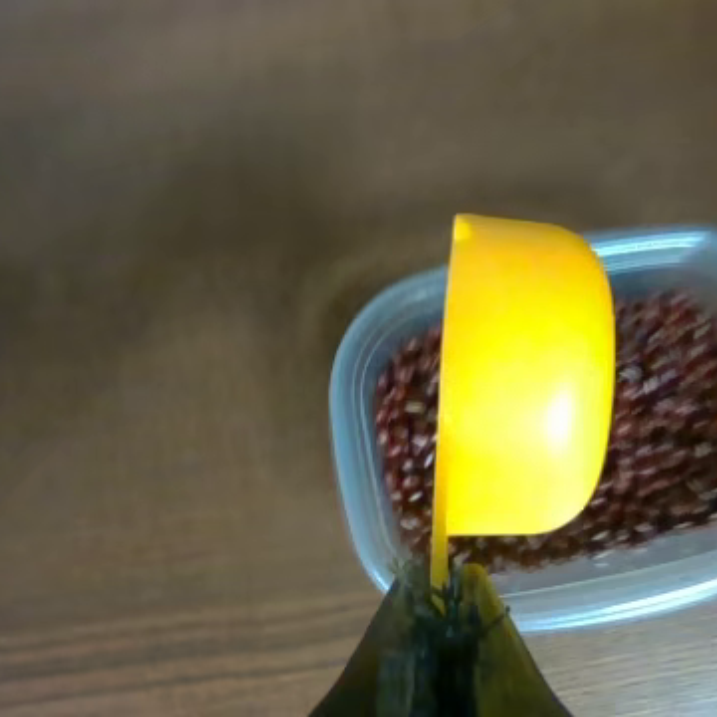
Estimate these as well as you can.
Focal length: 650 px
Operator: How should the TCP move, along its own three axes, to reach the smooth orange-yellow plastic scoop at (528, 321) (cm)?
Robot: The TCP reaches the smooth orange-yellow plastic scoop at (528, 321) after a tool-frame translation of 1.2 cm right, 3.5 cm up and 2.2 cm forward.
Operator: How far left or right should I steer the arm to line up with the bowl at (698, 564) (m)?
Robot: For the fingers to line up with the bowl at (698, 564), the hand should shift 0.077 m right.
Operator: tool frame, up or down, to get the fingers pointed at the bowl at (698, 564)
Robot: In the gripper's own frame, the vertical direction toward the bowl at (698, 564) is down.
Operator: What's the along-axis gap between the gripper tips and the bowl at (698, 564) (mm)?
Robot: The forward offset of the bowl at (698, 564) from the gripper's fingertips along the approach axis is 86 mm.
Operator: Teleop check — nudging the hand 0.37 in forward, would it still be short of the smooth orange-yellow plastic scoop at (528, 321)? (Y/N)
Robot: Y
